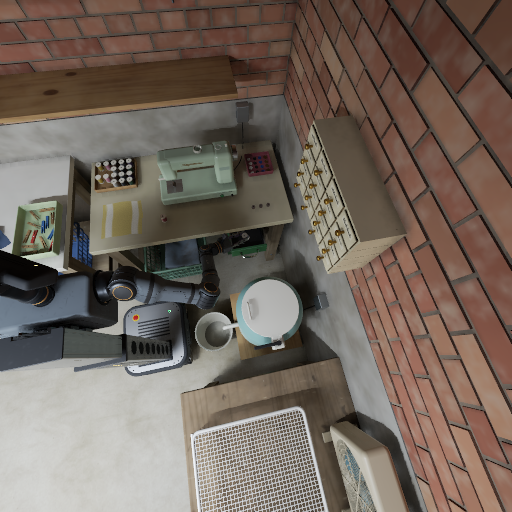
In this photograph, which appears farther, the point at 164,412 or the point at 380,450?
the point at 164,412

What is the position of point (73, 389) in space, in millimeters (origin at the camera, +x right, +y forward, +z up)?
(-1304, 1815, -954)

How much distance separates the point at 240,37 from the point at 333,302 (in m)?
1.282

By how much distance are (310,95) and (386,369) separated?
3.675ft

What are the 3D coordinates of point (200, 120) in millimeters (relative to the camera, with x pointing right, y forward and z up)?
(-321, 1470, 784)

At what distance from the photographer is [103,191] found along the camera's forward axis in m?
1.502

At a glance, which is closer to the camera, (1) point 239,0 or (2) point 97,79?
(1) point 239,0

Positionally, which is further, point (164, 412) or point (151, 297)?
point (164, 412)

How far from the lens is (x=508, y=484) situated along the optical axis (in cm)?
50.8

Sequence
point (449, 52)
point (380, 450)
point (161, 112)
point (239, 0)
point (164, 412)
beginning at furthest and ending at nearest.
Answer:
point (164, 412)
point (161, 112)
point (239, 0)
point (380, 450)
point (449, 52)

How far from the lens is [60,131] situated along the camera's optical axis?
1.359 metres

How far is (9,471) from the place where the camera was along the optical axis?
1635mm

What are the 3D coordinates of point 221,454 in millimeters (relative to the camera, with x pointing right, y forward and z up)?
(-141, 1036, -810)

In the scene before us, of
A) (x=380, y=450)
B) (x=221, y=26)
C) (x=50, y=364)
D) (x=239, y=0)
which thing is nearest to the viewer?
(x=50, y=364)

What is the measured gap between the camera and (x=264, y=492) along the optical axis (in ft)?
3.541

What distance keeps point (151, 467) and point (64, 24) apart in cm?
238.2

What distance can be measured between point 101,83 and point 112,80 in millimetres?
47

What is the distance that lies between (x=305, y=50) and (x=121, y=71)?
2.616ft

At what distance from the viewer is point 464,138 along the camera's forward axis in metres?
0.473

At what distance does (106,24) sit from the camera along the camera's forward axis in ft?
3.281

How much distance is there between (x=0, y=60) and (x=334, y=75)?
132.8cm

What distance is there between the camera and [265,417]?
117.9 cm

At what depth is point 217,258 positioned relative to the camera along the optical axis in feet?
7.276
